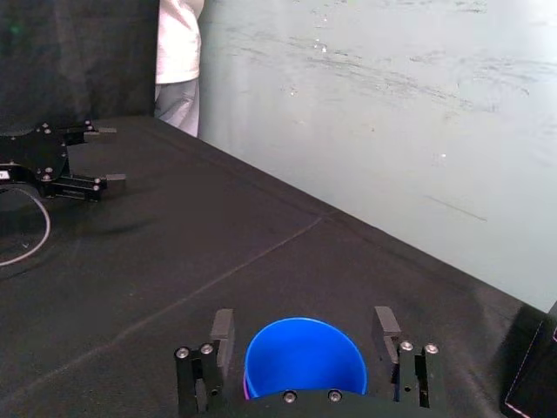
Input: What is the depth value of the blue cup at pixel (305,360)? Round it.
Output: 22 centimeters.
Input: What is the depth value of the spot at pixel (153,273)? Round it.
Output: 36 centimeters.
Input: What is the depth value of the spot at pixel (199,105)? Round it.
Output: 115 centimeters.
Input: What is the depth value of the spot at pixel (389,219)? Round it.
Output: 76 centimeters.
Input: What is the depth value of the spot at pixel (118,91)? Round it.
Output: 76 centimeters.
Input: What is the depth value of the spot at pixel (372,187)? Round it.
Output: 76 centimeters.
